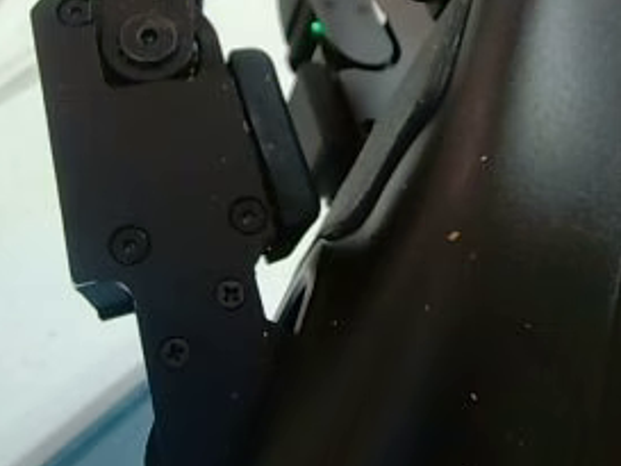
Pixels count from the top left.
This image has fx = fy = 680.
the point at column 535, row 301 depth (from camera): 5.6 cm
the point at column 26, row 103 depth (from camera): 28.0 cm
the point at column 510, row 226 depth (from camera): 5.6 cm
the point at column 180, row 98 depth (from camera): 7.7 cm
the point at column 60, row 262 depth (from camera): 26.8 cm
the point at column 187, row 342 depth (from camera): 7.1 cm
